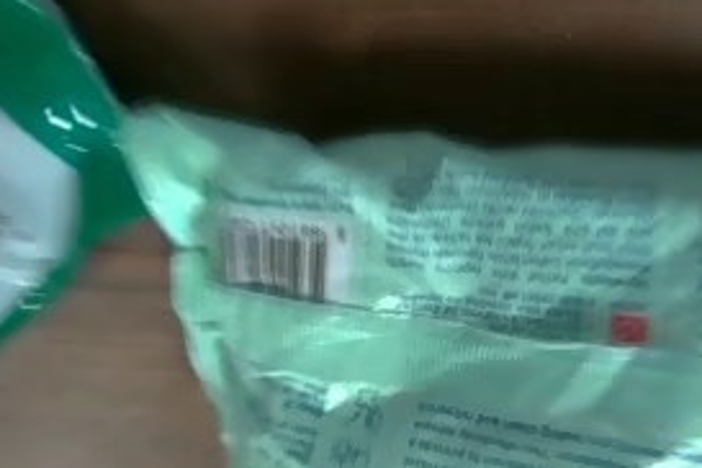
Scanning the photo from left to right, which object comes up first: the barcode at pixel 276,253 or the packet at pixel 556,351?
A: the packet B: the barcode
B
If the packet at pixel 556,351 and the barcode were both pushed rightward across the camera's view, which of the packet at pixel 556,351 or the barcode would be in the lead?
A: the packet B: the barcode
A
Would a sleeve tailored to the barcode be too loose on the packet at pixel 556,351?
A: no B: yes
A
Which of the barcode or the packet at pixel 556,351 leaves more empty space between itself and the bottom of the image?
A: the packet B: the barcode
B
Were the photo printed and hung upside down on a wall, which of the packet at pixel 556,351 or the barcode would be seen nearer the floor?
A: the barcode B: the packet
A
